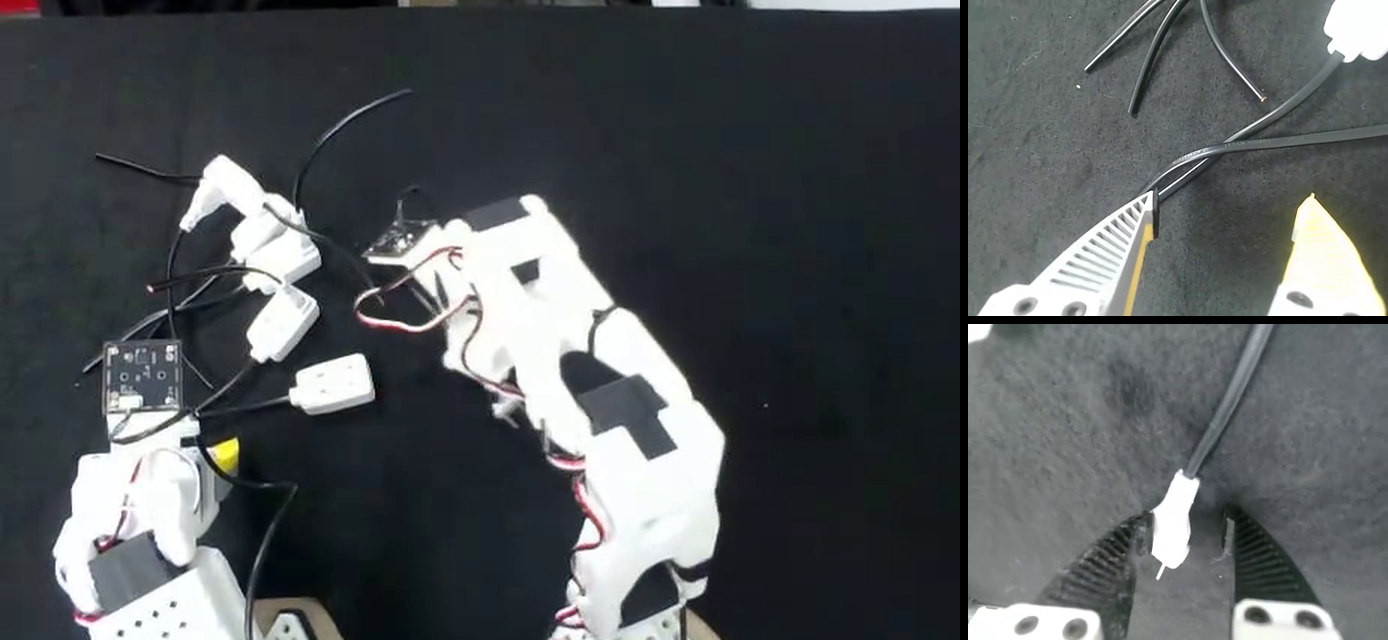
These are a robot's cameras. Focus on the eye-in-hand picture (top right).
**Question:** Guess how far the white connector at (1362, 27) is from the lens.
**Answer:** Depth: 11.8 cm.

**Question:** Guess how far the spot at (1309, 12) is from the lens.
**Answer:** Depth: 13.8 cm.

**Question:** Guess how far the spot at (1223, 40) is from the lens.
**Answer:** Depth: 14.6 cm.

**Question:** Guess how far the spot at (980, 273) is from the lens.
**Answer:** Depth: 16.5 cm.

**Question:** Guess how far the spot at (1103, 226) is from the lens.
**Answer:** Depth: 10.2 cm.

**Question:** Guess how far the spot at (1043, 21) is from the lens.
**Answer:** Depth: 17.4 cm.

